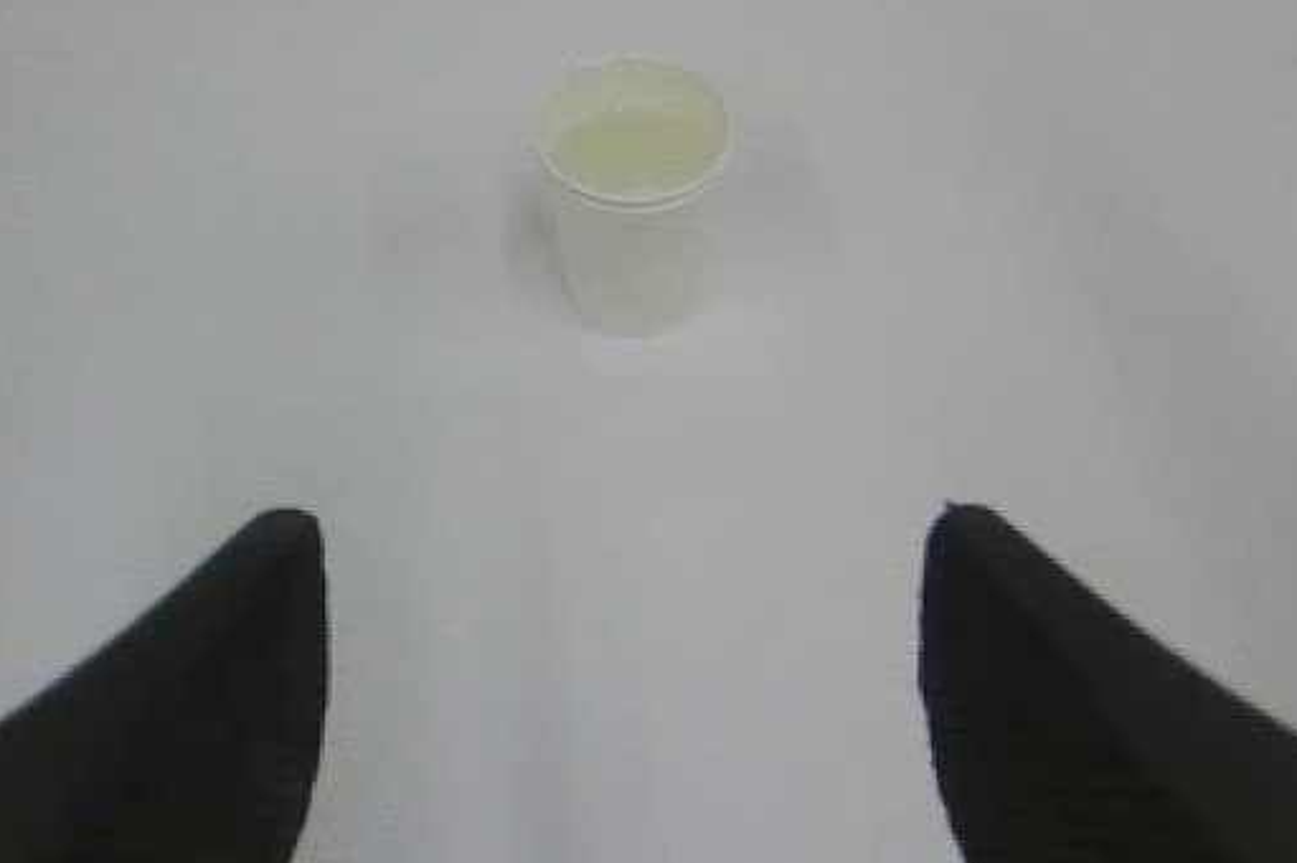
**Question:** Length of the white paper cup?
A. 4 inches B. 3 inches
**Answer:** A. 4 inches

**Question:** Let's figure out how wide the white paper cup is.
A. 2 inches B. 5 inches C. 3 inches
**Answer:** A. 2 inches

